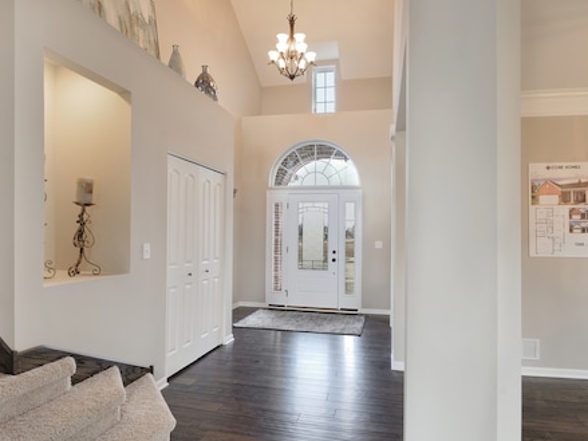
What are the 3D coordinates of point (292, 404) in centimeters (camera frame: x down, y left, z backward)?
(151, -2, -270)

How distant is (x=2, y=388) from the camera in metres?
1.86

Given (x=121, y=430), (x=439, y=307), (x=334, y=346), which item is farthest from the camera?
(x=334, y=346)

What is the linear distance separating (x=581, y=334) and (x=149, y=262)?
164 inches

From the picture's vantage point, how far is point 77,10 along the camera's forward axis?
2450 mm

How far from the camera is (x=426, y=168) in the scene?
136 cm

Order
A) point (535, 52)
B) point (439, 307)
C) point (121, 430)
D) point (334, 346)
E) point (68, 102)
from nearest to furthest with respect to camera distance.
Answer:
1. point (439, 307)
2. point (121, 430)
3. point (535, 52)
4. point (68, 102)
5. point (334, 346)

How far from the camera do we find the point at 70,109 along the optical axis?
10.1 ft

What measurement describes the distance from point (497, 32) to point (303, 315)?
16.3 feet

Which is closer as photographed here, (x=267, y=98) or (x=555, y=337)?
(x=555, y=337)

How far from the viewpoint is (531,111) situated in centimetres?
293

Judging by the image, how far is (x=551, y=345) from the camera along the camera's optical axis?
287 centimetres

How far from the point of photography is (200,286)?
3841 millimetres

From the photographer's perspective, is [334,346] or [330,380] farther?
[334,346]

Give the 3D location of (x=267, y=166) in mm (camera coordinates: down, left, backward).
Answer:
(-1013, 431, -6284)

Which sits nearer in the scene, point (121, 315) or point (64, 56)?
point (64, 56)

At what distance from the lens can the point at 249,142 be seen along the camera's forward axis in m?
6.42

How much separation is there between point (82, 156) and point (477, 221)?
3164 millimetres

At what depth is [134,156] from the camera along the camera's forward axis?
2.93 meters

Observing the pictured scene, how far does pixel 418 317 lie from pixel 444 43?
1.20 meters

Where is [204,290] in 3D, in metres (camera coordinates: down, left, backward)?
(0.80, 0.97, -3.91)

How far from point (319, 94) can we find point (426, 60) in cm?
600

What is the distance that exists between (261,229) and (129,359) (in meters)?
3.63
